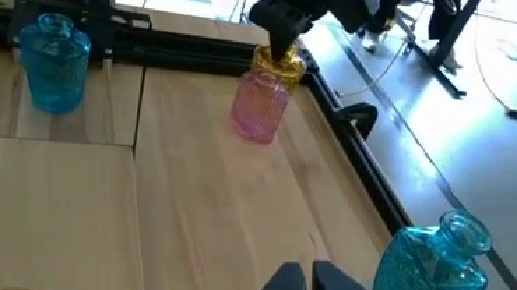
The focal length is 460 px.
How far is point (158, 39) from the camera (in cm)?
67.4
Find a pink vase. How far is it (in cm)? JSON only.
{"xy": [263, 96], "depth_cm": 56.5}
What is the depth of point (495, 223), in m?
2.17
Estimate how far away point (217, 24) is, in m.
0.79
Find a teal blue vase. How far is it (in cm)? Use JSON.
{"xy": [431, 279], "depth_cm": 38.9}
